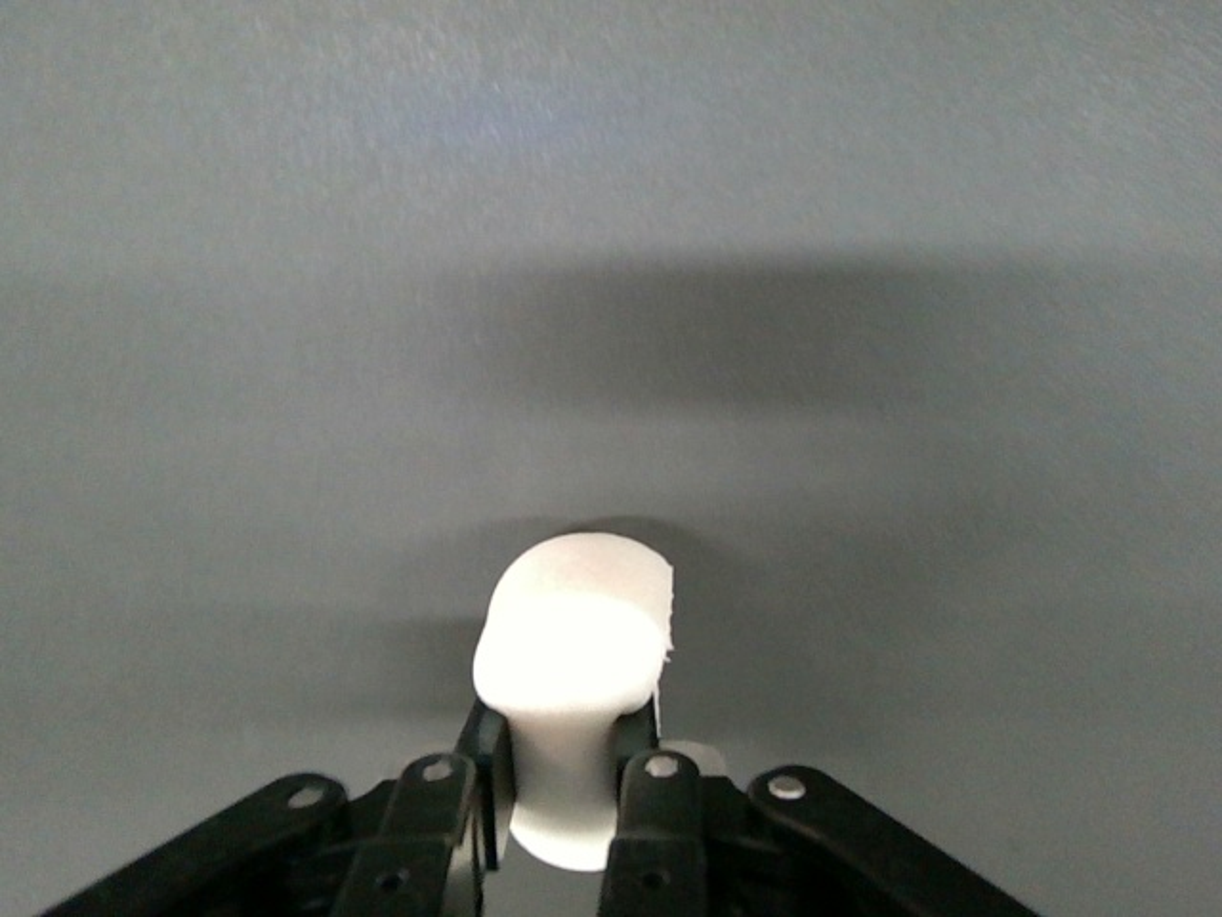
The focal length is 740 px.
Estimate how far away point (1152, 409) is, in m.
0.164
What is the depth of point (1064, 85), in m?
0.142
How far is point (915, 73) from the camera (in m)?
0.142
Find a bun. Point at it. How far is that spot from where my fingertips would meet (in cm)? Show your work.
Where the fingertips would meet: pixel (570, 746), depth ≈ 16.4 cm
Bun: pixel (575, 660), depth ≈ 14.2 cm
Forward = object depth − fingertip depth = 14.2 − 16.4 = -2.2 cm
Right of the fingertips ≈ 0.2 cm
Down from the fingertips ≈ -2.5 cm
Total distance = √(forward² + right² + down²) = √((-2.2)² + 0.2² + (-2.5)²) = 3.3 cm
